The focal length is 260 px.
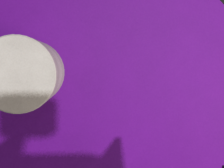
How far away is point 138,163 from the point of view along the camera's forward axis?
0.235 m

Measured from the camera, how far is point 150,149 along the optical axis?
0.234 meters

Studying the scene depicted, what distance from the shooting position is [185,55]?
0.752 ft

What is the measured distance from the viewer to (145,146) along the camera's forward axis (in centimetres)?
23.4

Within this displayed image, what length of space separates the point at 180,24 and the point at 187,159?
124 millimetres

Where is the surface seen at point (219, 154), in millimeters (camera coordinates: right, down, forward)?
(100, 65, 240)

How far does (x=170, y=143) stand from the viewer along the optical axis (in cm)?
23.5

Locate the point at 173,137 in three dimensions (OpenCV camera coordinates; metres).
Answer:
(0.057, 0.049, 0.235)

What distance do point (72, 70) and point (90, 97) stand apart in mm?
28

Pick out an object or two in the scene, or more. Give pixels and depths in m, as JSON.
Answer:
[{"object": "cylinder", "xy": [18, 73], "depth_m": 0.169}]

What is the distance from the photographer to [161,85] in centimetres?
23.0

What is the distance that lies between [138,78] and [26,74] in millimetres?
99

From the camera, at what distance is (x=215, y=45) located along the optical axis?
0.756 ft

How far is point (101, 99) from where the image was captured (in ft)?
0.745
